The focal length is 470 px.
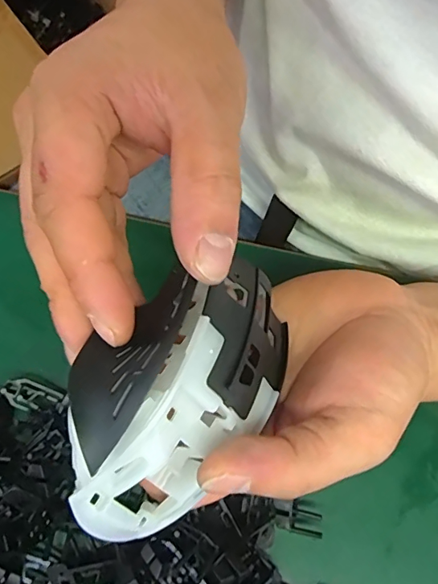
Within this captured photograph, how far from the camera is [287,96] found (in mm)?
285

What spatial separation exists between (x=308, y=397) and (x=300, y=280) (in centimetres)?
7.0

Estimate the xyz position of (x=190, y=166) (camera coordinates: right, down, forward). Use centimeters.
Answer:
(-1.0, -4.4, 16.5)

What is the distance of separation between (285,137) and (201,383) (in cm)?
19.1

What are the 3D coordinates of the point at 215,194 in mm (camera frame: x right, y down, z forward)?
(-1, -34, 164)

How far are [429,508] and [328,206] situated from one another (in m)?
0.192

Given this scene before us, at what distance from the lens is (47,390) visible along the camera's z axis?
0.270m

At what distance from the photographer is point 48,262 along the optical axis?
6.71 inches

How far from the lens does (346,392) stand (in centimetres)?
18.2

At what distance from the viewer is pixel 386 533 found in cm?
26.4

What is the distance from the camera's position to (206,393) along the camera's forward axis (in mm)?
165

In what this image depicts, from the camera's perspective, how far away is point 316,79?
0.903 feet

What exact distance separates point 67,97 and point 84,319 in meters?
0.075

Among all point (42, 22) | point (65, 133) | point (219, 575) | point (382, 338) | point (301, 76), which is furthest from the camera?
point (42, 22)

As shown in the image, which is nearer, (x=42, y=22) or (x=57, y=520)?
(x=57, y=520)

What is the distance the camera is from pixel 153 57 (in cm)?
17.2

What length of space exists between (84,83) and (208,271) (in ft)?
0.249

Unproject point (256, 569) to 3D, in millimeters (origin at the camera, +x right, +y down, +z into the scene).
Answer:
(18, 134, 229)

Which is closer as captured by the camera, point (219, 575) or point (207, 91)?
point (207, 91)

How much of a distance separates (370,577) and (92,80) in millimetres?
274

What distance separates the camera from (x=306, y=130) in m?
0.288

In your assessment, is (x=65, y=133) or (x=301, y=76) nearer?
(x=65, y=133)

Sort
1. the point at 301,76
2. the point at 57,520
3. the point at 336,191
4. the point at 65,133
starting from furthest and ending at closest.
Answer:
the point at 336,191
the point at 301,76
the point at 57,520
the point at 65,133
